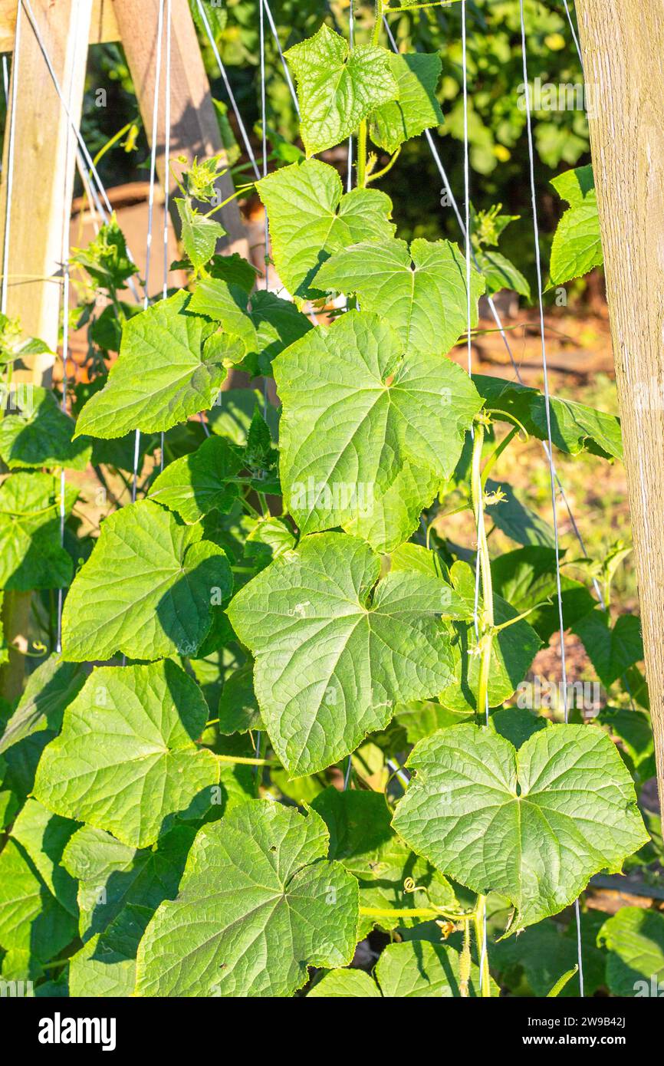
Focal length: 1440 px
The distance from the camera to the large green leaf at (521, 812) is 39.4 inches.
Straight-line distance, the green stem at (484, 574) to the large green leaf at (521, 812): 7.1 inches.
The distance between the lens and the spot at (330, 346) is 40.6 inches.
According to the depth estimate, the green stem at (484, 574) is 42.5 inches from the camera.
